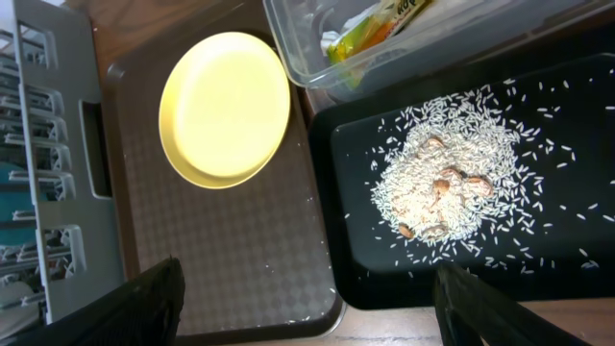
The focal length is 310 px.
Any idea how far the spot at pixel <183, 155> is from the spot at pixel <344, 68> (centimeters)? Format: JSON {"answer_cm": 25.2}
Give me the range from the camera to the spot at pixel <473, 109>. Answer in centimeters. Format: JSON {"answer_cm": 28.1}
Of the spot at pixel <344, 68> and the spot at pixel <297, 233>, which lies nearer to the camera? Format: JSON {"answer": "spot at pixel <344, 68>"}
